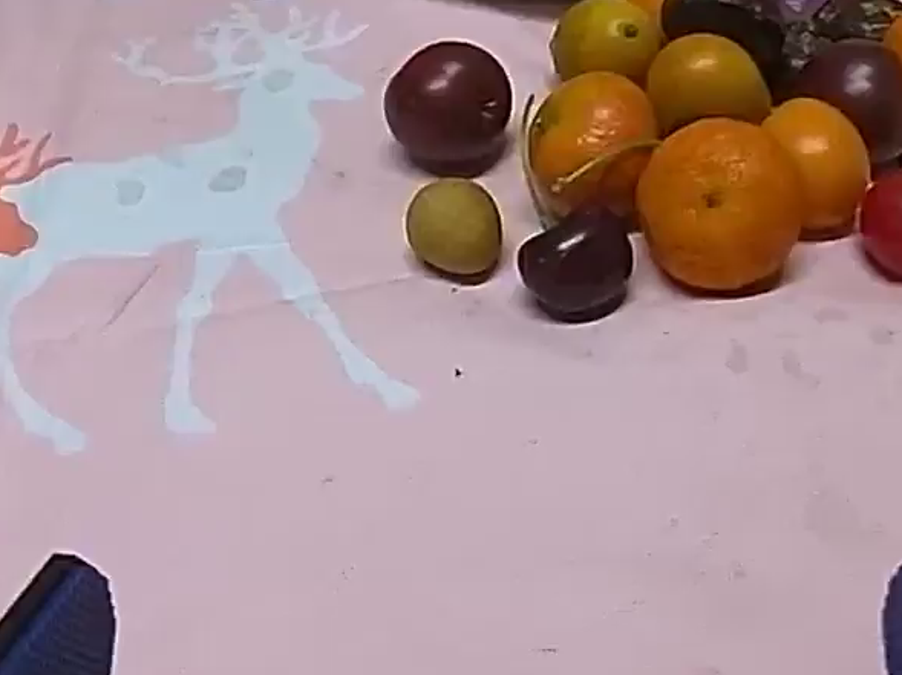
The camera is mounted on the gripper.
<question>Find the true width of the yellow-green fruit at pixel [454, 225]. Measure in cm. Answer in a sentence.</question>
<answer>The yellow-green fruit at pixel [454, 225] has a width of 2.6 cm.</answer>
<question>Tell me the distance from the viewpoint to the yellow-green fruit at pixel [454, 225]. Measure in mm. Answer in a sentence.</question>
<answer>Looking through the camera, the yellow-green fruit at pixel [454, 225] is about 250 mm away.</answer>
